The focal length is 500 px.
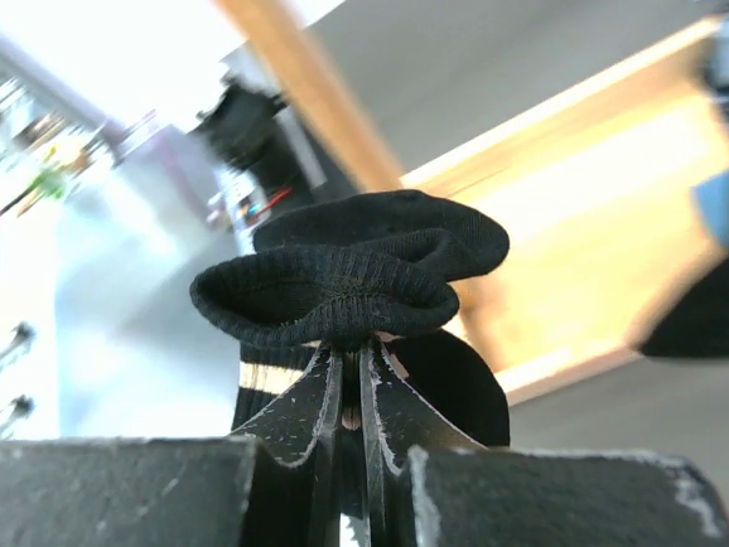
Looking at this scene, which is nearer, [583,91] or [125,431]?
[583,91]

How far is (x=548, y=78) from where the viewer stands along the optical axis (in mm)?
529

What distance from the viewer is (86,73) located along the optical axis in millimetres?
769

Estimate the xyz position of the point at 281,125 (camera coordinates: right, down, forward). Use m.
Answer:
(-0.111, -0.200, 0.667)

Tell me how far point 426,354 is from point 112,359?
0.622 m

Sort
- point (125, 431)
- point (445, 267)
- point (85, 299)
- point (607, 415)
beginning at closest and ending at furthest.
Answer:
point (445, 267) → point (607, 415) → point (125, 431) → point (85, 299)

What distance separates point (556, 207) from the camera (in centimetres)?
46.9

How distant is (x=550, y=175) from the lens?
0.483 m

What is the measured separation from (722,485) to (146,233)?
0.719 metres

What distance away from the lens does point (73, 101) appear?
2.541 ft

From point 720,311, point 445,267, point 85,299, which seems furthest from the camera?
point 85,299

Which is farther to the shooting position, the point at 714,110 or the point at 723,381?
the point at 714,110

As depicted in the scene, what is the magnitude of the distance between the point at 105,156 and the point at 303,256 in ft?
2.821

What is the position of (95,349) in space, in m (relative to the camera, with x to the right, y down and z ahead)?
(-0.371, 0.105, 0.677)

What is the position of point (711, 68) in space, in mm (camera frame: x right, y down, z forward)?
(299, -176, 421)

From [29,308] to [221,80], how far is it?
1.732ft

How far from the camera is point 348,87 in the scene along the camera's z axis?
663 mm

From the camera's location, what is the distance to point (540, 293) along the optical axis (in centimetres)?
44.4

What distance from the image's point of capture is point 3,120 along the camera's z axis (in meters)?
1.018

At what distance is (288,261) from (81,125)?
0.832m

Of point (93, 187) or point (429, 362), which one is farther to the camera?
point (93, 187)

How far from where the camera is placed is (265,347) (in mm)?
126

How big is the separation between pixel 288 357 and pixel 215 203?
23.11 inches
